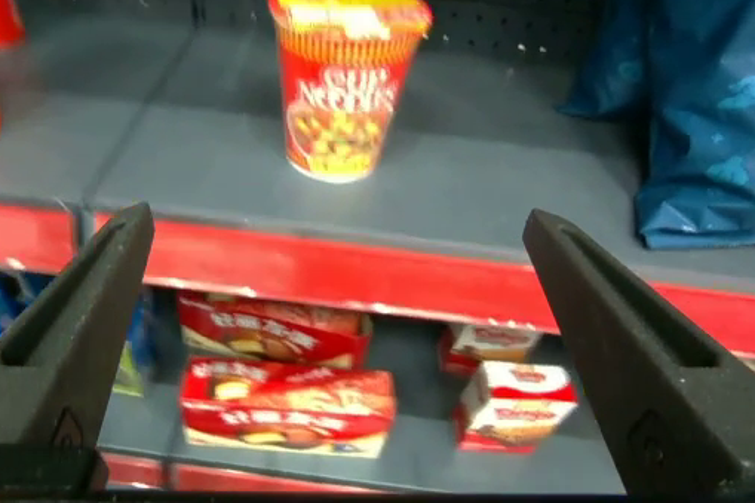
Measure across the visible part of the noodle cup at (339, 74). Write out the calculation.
Actual size ≈ 7.5 cm
Endpoints: (282, 82), (410, 66)
Size in pixels = √((410 − 282)² + (82 − 66)²) = 129 px
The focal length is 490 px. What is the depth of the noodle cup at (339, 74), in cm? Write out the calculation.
Depth = focal length × actual size / size in pixels = 490 × 7.5 / 129 = 28.5 cm
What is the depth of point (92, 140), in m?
0.34
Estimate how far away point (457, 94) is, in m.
0.43
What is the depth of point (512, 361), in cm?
64.9
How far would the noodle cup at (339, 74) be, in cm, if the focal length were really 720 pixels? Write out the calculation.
Depth = focal length × actual size / size in pixels = 720 × 7.5 / 129 = 41.9 cm
